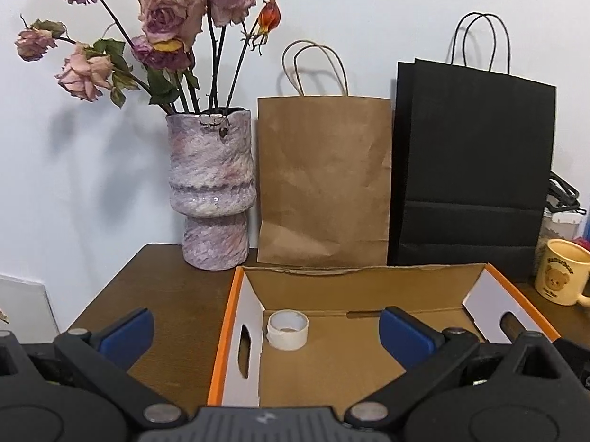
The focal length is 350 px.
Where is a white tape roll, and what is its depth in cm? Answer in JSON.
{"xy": [287, 329], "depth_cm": 37.4}
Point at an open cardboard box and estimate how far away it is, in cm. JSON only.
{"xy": [364, 274], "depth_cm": 41.6}
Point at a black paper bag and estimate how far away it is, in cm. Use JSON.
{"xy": [472, 163], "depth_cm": 44.3}
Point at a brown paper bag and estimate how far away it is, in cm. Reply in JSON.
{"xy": [323, 180], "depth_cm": 52.5}
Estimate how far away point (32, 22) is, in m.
0.534
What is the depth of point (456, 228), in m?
0.475
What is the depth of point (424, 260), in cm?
49.7
